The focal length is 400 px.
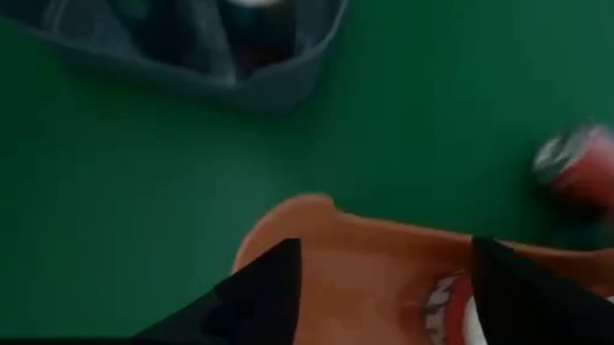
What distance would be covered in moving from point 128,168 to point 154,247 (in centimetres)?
7.2

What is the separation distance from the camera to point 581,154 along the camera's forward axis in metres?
0.31

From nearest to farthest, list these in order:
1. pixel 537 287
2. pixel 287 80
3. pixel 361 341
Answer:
pixel 537 287 → pixel 287 80 → pixel 361 341

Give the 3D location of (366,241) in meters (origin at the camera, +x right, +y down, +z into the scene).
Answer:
(0.046, 0.052, 0.304)

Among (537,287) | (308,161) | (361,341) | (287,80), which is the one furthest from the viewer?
(308,161)

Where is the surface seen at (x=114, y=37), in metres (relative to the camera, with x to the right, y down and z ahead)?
(-0.173, -0.122, 0.385)

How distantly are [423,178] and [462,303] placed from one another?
156 mm

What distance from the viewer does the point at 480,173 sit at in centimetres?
36.6

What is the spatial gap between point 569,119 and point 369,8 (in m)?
0.23

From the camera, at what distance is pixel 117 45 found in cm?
38.3

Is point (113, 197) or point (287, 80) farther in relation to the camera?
point (113, 197)

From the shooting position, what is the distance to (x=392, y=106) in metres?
0.38

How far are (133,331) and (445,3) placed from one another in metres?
0.42

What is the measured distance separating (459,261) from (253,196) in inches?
7.03

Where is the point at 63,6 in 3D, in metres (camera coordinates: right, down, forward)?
(-0.218, -0.149, 0.387)

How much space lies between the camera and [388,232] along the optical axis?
0.900 feet

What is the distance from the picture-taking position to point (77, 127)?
363 millimetres

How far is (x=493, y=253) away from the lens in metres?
0.09

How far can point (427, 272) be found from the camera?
0.34 m

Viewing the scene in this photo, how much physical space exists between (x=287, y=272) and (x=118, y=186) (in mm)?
304

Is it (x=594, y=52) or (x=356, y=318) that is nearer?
(x=356, y=318)

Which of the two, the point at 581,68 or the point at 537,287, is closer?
the point at 537,287

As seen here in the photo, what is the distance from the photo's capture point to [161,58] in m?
0.34
